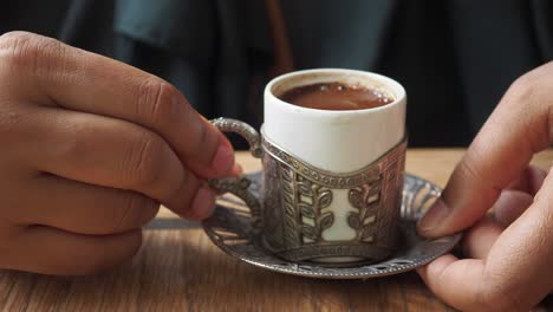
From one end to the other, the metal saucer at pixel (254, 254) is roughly 11cm.
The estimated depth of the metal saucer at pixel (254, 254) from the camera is 44cm.
